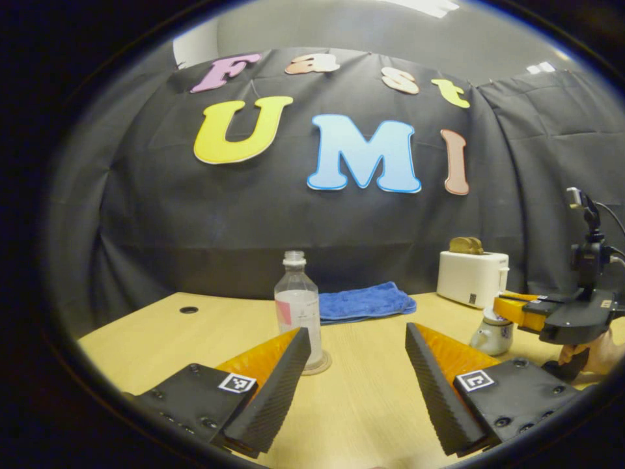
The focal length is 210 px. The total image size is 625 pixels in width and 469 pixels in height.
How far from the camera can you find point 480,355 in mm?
64

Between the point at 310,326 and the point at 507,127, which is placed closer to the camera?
the point at 310,326

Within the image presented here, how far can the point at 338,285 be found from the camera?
0.632 metres

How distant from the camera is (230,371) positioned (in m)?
0.079

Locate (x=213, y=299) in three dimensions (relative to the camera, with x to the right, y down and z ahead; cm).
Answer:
(-35.0, 24.5, 62.5)

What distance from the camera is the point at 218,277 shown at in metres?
0.639

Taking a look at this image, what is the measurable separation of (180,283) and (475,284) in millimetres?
968

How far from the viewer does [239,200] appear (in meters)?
0.635

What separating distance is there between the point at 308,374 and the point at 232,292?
0.456 m

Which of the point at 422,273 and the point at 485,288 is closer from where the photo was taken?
the point at 485,288

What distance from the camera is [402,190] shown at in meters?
0.624

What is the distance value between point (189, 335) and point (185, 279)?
340 millimetres

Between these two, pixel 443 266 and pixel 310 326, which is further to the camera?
pixel 443 266

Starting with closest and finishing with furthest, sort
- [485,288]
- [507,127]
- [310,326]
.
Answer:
[310,326]
[485,288]
[507,127]

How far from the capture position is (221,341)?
361mm

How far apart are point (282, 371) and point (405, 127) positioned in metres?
0.842

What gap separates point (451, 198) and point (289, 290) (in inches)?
27.11

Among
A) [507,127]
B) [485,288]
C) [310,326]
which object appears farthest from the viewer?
[507,127]

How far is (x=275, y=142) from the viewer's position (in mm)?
637

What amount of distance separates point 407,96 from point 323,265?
87.2 cm

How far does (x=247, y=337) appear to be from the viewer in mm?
391

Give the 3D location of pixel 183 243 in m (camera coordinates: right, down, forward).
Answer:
(-0.462, 0.032, 0.639)

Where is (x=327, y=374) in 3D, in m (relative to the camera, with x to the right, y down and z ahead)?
(0.011, 0.253, 0.264)
